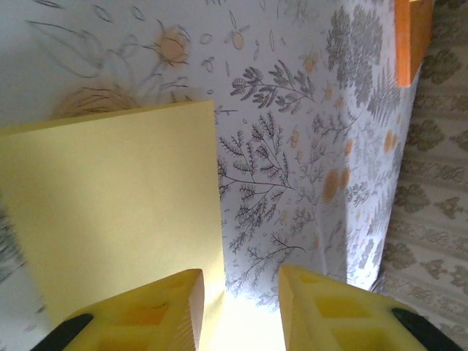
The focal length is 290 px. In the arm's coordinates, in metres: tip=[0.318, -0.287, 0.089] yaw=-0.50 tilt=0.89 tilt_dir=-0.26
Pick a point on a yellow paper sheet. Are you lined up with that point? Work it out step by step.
Yellow paper sheet: pixel (96, 223)
Where the gripper would land if lowered vertically: (137, 228)
Gap right in the picture ≈ -0.019 m
Gap up in the picture ≈ 0.009 m
Picture right, in the arm's axes = (cos(yaw), sin(yaw)) = (cos(-0.50), sin(-0.50)) = (0.878, -0.479)
Picture up, in the arm's axes = (-sin(yaw), cos(yaw)) = (0.479, 0.878)
Move = gap right × picture right + gap up × picture up = -0.019 × (0.878, -0.479) + 0.009 × (0.479, 0.878) = (-0.012, 0.017) m
Goal = tip + move = (0.318, -0.287) + (-0.012, 0.017) = (0.306, -0.270) m
Distance to move = √((-0.012)² + 0.017²) = 0.021 m
Lined up (within 0.02 m)? 0.021 ≥ 0.02, so no
